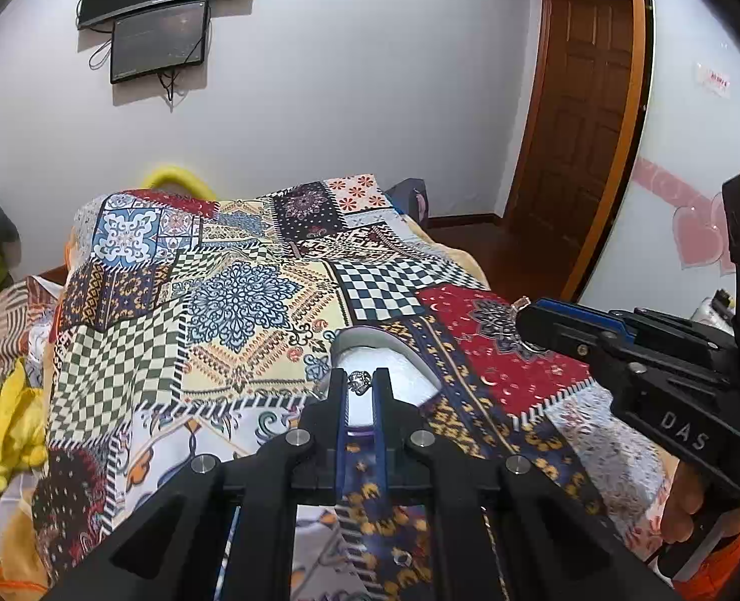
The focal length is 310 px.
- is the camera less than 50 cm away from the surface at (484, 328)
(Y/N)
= Y
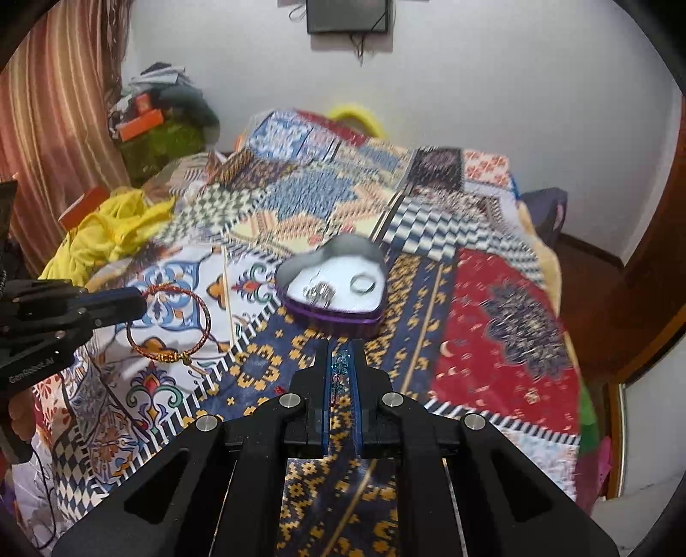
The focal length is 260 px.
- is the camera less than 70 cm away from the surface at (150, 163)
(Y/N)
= N
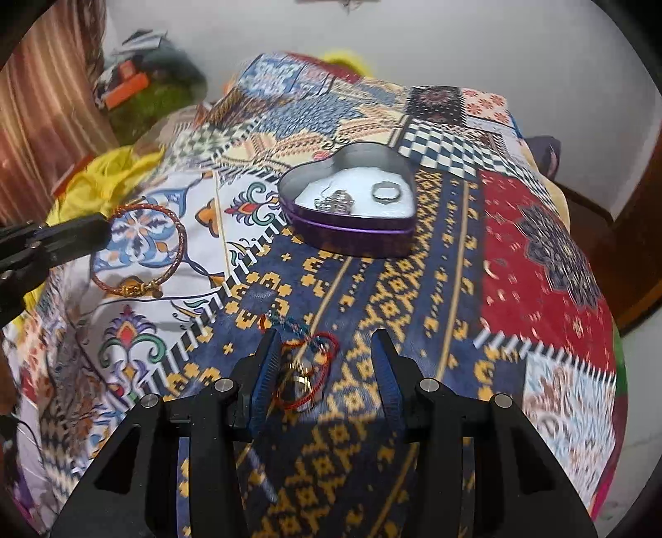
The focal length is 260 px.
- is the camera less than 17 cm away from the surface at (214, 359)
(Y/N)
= Y
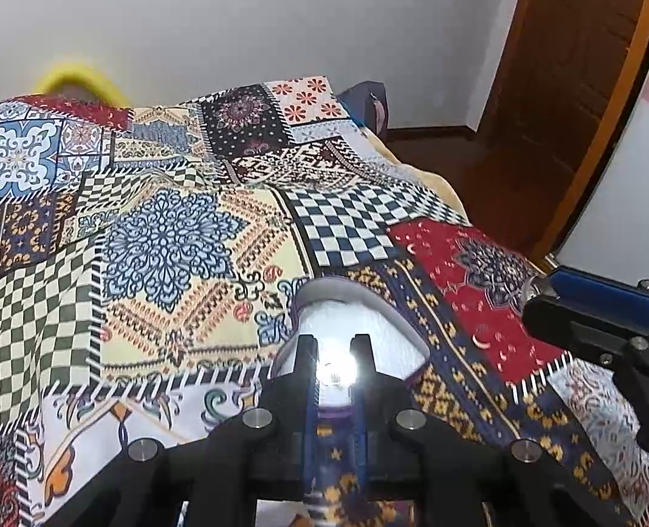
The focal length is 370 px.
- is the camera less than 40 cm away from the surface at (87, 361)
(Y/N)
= Y
